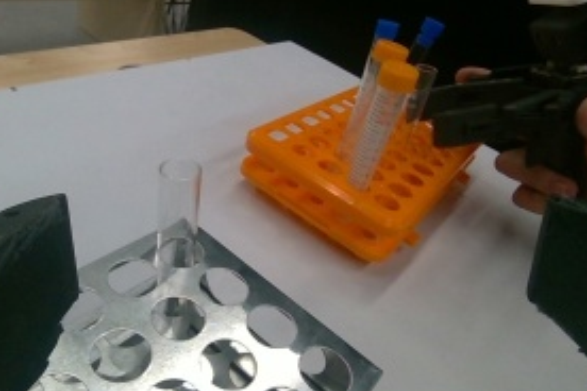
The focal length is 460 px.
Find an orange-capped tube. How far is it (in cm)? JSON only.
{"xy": [398, 75], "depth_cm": 25.0}
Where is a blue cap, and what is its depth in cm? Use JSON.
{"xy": [386, 28], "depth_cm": 34.7}
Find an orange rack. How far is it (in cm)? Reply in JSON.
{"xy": [294, 168], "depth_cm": 30.9}
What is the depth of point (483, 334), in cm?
29.4
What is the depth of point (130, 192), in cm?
32.0
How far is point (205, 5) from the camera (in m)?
1.427
